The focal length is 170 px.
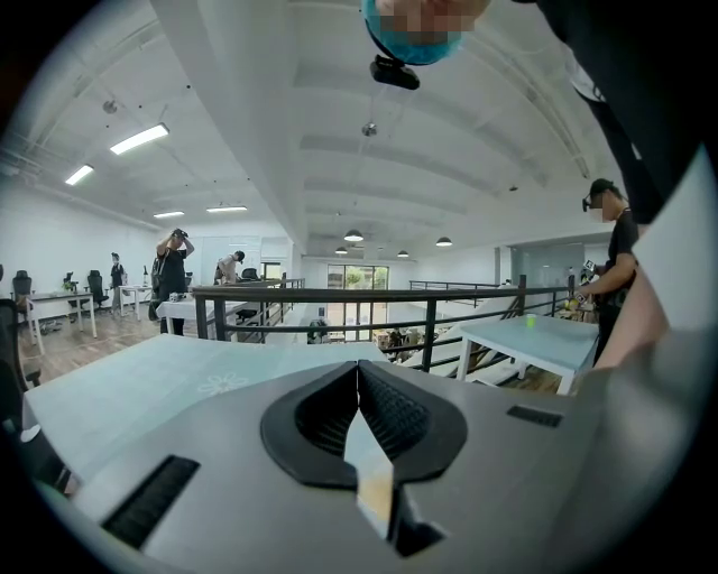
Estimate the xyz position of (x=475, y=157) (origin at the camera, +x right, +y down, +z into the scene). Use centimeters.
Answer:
(250.2, -259.2, 264.6)

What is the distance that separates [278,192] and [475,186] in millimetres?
4609

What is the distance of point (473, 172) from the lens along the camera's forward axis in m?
3.155

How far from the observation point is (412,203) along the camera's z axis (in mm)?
4663

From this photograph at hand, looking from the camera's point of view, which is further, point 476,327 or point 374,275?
point 374,275

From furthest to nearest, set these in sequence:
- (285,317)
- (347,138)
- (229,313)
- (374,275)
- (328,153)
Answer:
(374,275), (285,317), (328,153), (347,138), (229,313)

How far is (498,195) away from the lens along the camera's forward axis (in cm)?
384.2

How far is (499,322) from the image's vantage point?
3.741ft

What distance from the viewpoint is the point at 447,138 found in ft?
7.590

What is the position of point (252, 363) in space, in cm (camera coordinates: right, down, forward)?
(-39.0, 31.7, 54.6)

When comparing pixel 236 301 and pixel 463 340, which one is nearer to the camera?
pixel 236 301

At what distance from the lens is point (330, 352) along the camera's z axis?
0.714 metres

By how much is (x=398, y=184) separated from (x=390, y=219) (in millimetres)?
1486

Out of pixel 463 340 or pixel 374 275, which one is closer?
pixel 463 340

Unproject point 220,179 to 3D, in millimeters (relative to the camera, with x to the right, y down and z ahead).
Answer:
(-3375, -2514, 3169)

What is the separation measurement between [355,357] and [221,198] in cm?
592.8

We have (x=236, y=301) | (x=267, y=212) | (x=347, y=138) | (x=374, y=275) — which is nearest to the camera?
(x=236, y=301)

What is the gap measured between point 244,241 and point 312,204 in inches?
97.69

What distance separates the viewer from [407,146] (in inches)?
106.26

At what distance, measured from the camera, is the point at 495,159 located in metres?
2.524

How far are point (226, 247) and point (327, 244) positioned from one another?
12.022 ft

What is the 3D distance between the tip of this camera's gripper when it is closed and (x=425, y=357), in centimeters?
126.2

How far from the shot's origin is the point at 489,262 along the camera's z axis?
14.831 feet

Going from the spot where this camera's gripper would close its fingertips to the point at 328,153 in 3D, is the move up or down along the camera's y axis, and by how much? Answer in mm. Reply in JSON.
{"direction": "up", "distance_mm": 2683}

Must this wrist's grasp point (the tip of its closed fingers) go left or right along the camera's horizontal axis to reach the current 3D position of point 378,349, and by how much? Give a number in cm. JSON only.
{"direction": "right", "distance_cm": 10.0}

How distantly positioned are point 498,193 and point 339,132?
4.702 m

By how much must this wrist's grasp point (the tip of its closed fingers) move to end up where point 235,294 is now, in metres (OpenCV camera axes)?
(-0.697, 0.026, 0.735)
